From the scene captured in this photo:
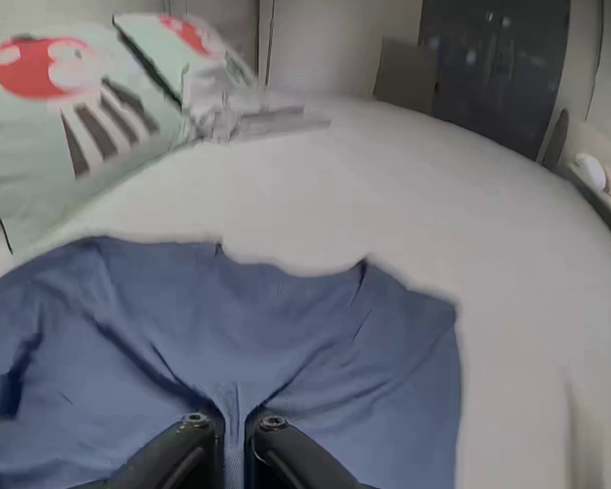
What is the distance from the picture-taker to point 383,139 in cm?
69.4

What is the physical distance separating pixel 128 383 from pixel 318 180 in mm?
385

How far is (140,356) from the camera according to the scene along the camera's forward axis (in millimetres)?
158

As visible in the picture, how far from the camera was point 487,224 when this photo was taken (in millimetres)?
448

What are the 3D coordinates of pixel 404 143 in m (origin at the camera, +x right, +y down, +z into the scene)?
(0.257, -0.257, 0.699)

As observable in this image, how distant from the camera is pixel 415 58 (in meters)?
1.573

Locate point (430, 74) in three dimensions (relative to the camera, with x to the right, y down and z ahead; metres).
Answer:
(0.848, -1.093, 1.594)

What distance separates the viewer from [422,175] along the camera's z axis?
21.76 inches

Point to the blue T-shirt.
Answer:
(308, 357)

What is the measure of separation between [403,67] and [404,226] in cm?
172.4

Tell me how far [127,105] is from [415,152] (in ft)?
1.999

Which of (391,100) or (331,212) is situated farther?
(391,100)

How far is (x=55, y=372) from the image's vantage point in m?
0.130

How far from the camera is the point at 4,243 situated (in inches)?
9.68

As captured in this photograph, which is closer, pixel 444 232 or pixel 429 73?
pixel 444 232

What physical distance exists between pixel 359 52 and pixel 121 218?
2549 millimetres

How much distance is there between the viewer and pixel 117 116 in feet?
1.179

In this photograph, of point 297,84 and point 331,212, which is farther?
point 297,84
